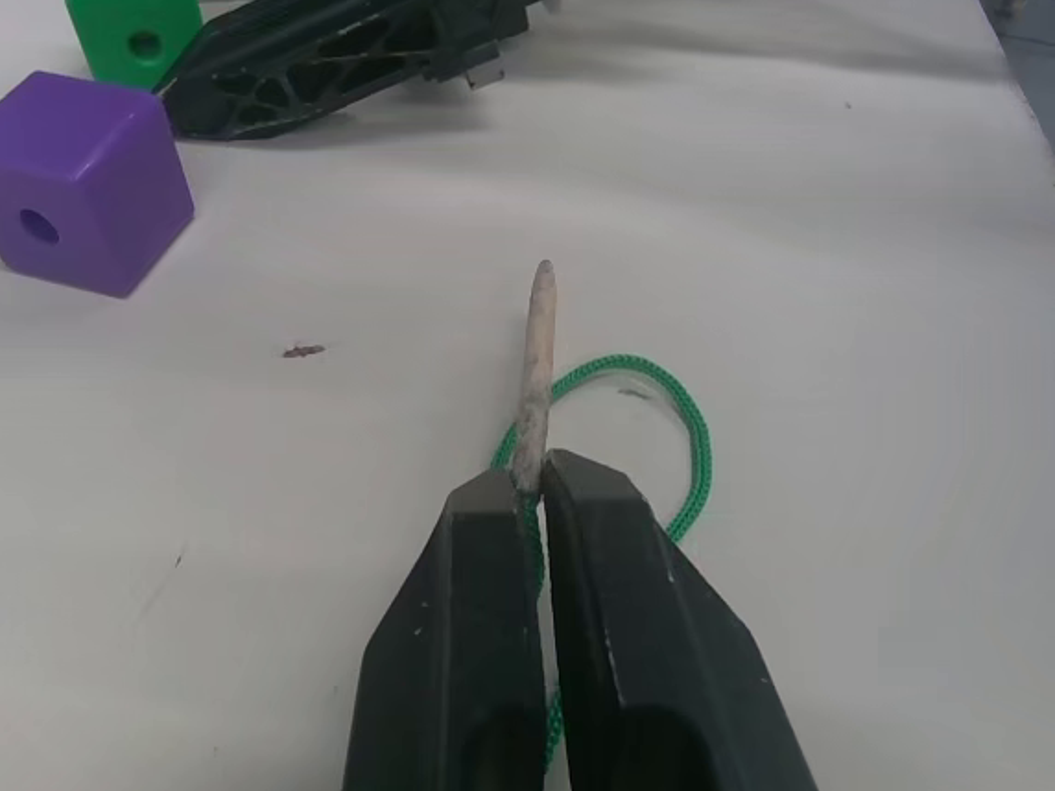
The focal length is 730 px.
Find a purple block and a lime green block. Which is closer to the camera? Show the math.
Purple block: pixel (69, 176), depth ≈ 12.9 cm
Lime green block: pixel (135, 23), depth ≈ 17.1 cm
Depths: 12.9 < 17.1
Answer: purple block
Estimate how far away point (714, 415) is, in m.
0.132
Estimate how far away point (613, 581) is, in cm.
6.7
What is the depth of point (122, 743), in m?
0.099
